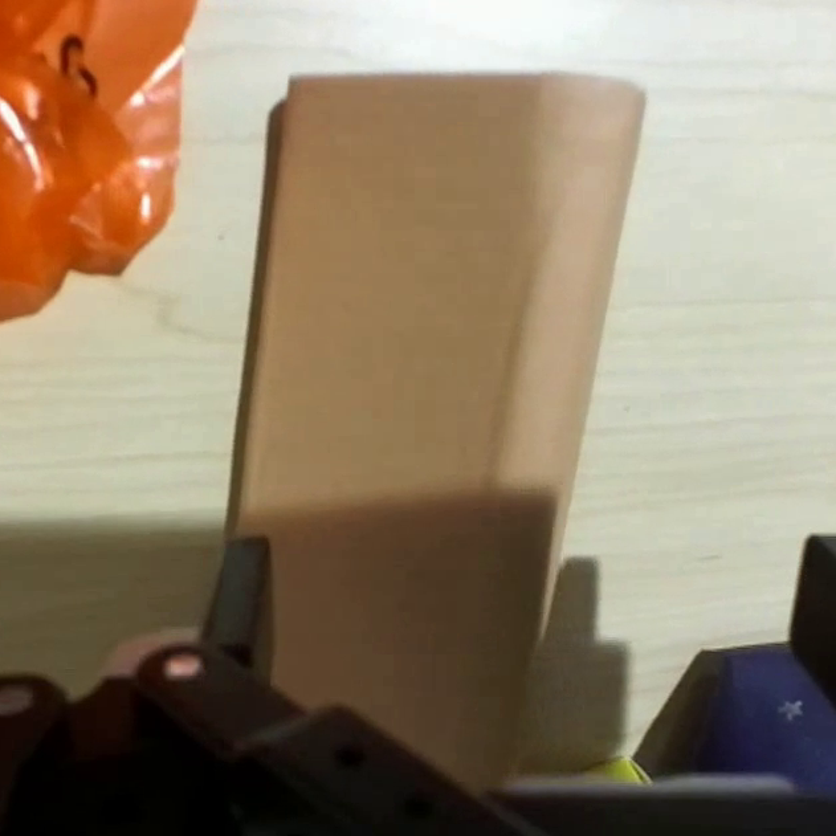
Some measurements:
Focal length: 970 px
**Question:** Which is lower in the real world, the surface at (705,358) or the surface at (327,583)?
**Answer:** The surface at (705,358).

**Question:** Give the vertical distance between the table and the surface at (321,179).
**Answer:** 2 cm.

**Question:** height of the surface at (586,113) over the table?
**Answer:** 6 cm.

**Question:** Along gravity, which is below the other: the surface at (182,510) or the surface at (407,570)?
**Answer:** The surface at (182,510).

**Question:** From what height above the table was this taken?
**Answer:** 21 cm.

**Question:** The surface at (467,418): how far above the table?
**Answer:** 5 cm.

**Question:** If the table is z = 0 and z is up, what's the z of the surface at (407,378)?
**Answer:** 4 cm.

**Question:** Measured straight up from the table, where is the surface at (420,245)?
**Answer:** 4 cm.

